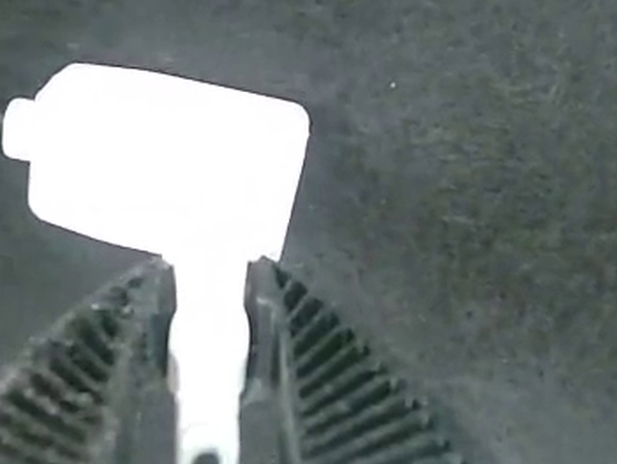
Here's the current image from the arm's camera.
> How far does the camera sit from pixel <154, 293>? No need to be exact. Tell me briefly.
120 millimetres, roughly.
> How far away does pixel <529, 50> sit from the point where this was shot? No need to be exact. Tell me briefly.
Roughly 149 millimetres.
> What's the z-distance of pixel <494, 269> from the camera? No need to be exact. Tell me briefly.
175 millimetres.
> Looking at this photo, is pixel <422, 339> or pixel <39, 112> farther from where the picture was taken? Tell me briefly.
Probably pixel <422, 339>.
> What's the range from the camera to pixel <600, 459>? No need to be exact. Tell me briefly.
Around 205 millimetres.
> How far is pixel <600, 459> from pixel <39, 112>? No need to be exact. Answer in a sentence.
The distance is about 155 millimetres.
